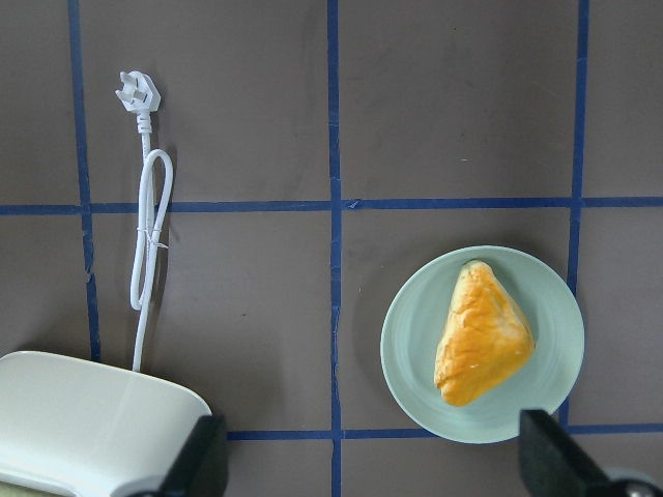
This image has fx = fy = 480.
line length the spot at pixel (101, 281) to the spot at pixel (142, 171) (mm) = 118
the spot at pixel (383, 239) z-depth (mm) = 471
the spot at pixel (383, 239) → the spot at pixel (91, 388) length (mm) = 300
camera range to the spot at pixel (431, 376) (mm) = 482
range the spot at pixel (35, 266) to the spot at pixel (431, 376) (mm) = 410
the spot at pixel (568, 238) z distance from camera (mm) = 471
